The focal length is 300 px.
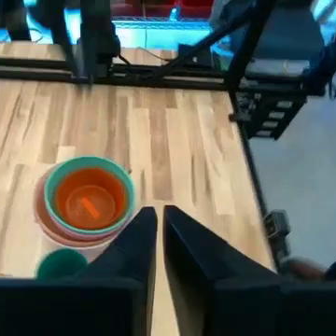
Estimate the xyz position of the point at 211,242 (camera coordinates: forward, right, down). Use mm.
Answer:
(79, 11, 19)

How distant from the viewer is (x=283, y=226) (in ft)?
1.994

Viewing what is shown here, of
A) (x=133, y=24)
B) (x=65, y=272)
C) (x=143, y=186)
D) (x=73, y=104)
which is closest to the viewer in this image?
(x=65, y=272)

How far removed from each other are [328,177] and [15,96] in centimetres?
190.4

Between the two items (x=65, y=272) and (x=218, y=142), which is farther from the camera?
(x=218, y=142)

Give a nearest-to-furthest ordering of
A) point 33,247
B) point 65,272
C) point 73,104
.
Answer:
1. point 65,272
2. point 33,247
3. point 73,104

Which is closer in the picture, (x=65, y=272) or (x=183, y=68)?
(x=65, y=272)

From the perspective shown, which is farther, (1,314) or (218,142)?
(218,142)

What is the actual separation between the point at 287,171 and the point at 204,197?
1.463 metres

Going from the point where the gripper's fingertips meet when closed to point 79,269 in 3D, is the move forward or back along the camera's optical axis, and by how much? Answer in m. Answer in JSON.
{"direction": "forward", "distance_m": 0.349}

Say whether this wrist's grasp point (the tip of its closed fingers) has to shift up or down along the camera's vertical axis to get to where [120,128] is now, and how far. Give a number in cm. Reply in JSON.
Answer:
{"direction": "up", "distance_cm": 12.1}

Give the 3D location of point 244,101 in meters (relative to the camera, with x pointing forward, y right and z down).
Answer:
(0.916, 0.217, -0.194)

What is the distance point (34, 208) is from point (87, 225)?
0.096 meters

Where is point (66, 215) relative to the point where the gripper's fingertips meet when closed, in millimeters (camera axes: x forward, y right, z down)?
(404, -174, 65)

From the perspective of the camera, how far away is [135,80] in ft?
2.818

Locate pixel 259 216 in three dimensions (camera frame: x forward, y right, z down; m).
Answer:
(0.692, 0.196, 0.108)

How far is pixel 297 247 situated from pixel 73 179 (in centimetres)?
150.2

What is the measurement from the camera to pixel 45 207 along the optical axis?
0.485m

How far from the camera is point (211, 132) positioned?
81.8 centimetres

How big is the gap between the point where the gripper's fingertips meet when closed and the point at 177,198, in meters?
0.569

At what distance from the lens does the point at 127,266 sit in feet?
0.205

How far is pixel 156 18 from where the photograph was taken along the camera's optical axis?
234.1cm

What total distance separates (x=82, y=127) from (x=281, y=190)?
1481 mm

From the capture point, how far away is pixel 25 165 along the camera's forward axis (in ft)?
2.119

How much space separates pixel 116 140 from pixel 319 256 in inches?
56.50

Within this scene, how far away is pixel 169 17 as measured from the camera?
2334 mm

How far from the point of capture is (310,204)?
1.884 meters
